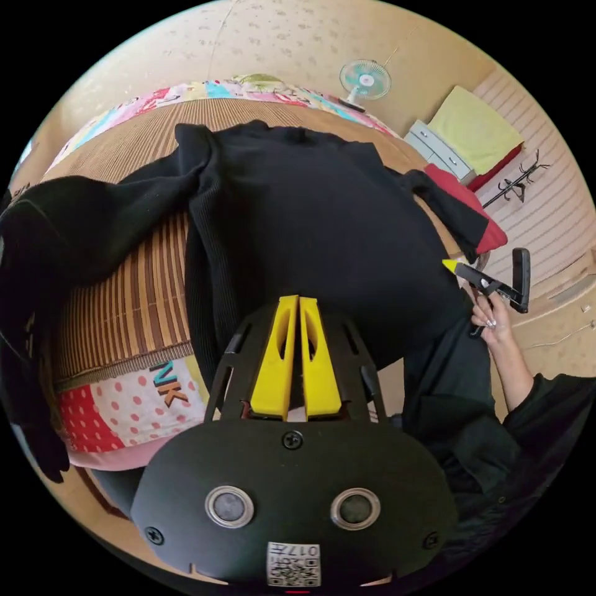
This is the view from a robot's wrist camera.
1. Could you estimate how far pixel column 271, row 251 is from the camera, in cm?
23.4 cm
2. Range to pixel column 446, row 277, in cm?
35.5 cm
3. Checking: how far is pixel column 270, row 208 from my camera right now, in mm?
253 mm
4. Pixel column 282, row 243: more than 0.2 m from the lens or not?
Yes
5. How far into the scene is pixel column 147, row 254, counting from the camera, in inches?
6.9 in
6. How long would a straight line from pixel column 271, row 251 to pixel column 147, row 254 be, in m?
0.175 m
